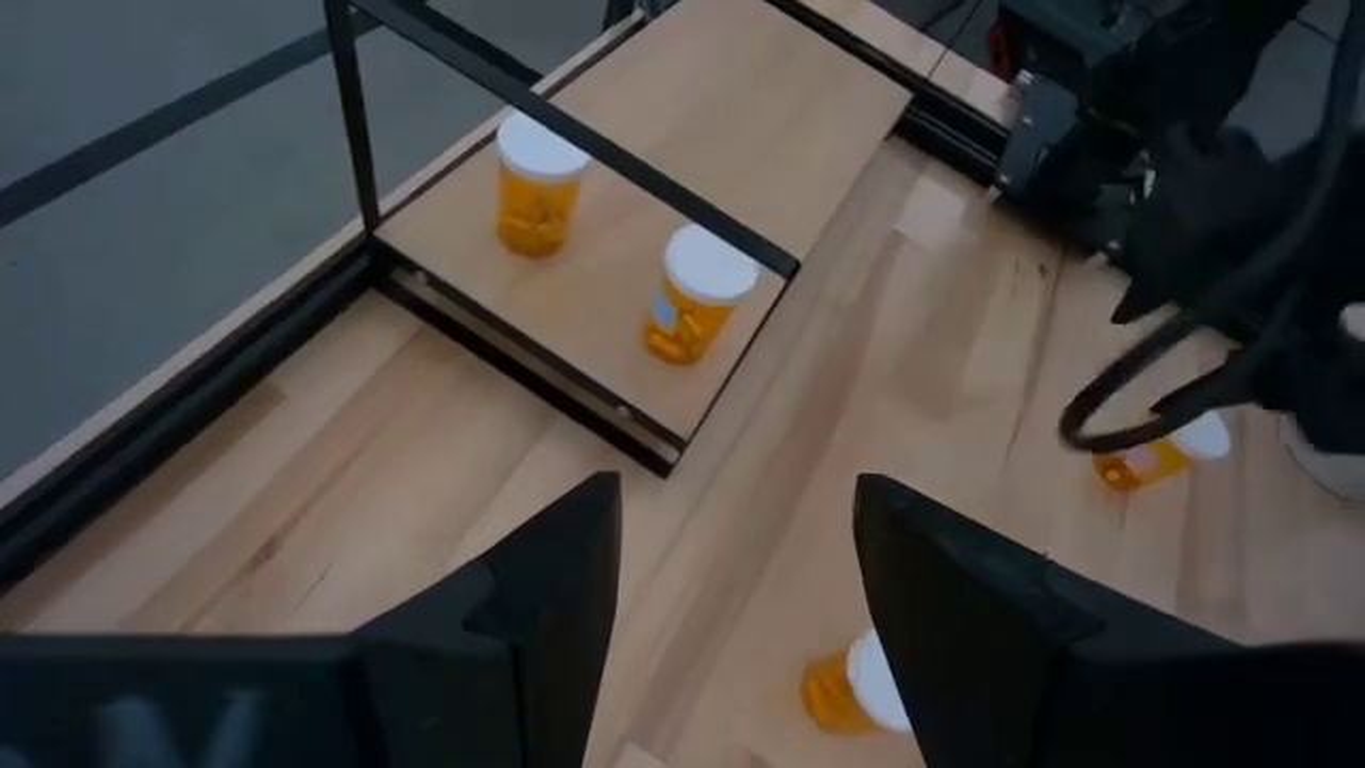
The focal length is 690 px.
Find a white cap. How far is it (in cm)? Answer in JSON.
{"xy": [713, 274], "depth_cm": 32.0}
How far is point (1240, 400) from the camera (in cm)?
31.6
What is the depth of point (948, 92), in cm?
64.1
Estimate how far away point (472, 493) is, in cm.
35.1
